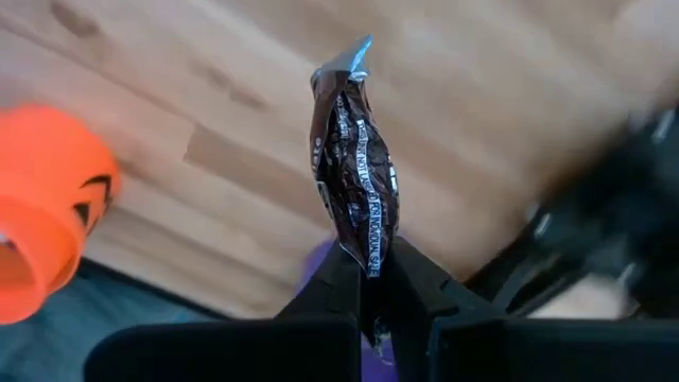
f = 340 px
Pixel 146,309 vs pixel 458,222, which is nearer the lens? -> Pixel 458,222
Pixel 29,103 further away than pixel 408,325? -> Yes
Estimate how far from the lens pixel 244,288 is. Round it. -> ~15 inches
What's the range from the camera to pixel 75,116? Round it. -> ~11 inches
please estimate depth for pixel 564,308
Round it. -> ~15 inches
